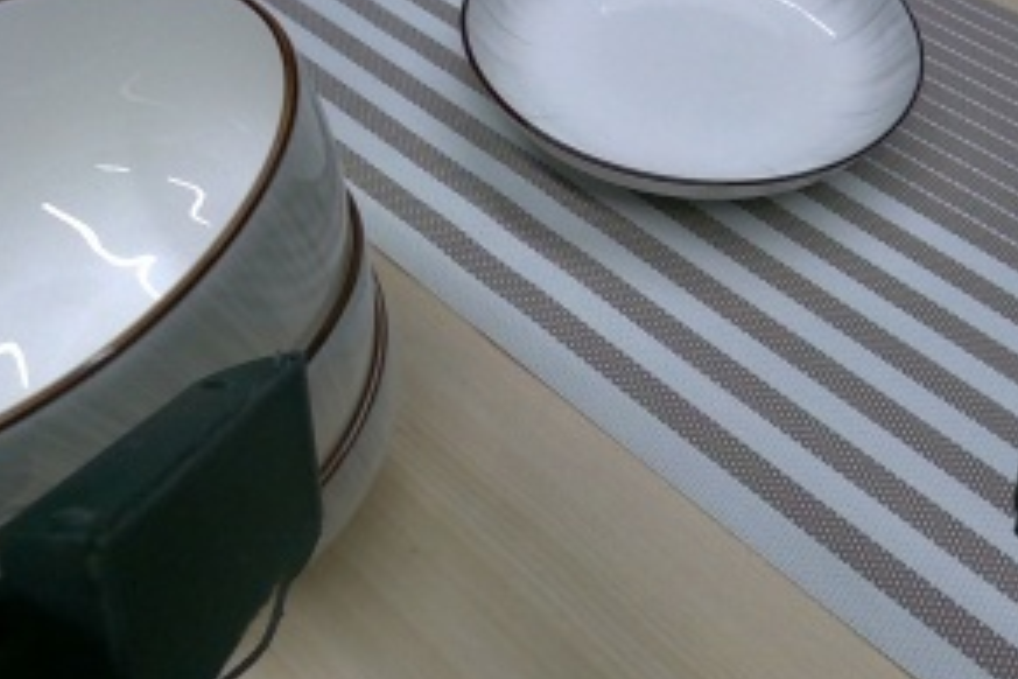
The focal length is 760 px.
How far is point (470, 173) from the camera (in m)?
0.294
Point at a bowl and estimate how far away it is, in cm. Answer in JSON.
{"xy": [690, 40], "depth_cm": 33.3}
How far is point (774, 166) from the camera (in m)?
0.288
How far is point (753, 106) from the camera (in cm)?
31.2
